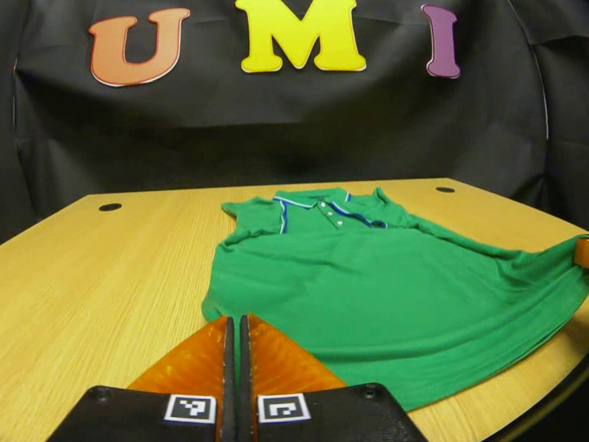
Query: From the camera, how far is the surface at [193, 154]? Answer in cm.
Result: 55.2 centimeters
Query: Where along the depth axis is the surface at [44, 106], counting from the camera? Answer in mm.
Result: 410 millimeters
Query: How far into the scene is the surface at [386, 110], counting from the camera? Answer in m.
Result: 0.587 meters
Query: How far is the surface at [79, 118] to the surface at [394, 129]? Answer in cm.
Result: 80.8 centimeters
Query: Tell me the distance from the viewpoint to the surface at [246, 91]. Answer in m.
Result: 0.517 meters
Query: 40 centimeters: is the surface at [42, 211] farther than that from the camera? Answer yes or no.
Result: yes
